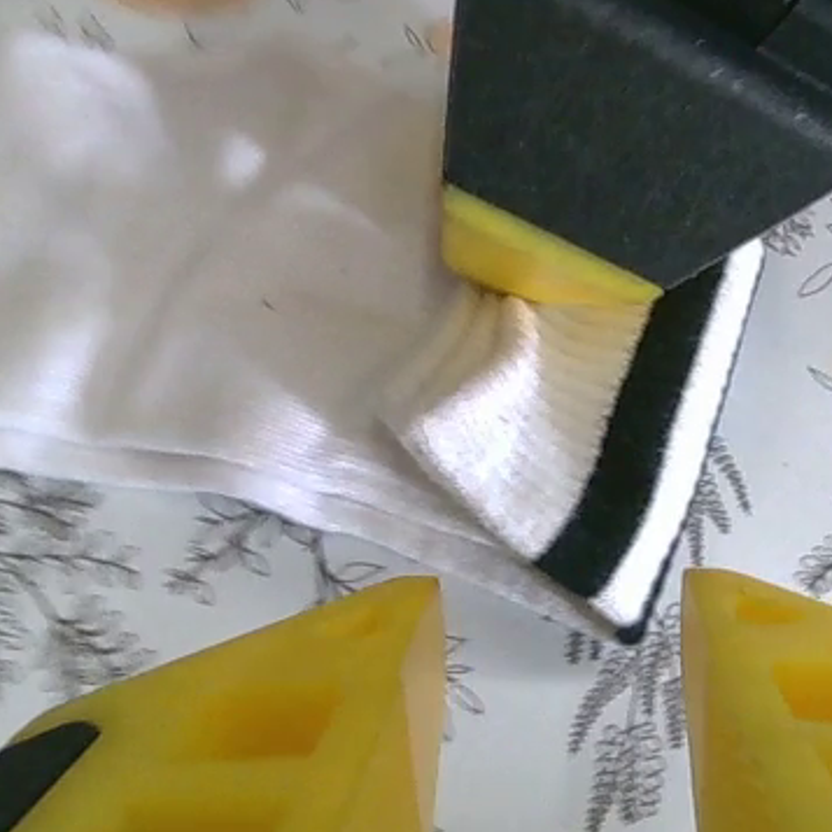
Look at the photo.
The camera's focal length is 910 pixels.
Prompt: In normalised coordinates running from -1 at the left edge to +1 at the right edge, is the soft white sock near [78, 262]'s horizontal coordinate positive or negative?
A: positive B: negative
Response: B: negative

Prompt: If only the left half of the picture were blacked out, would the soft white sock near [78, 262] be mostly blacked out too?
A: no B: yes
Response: B: yes

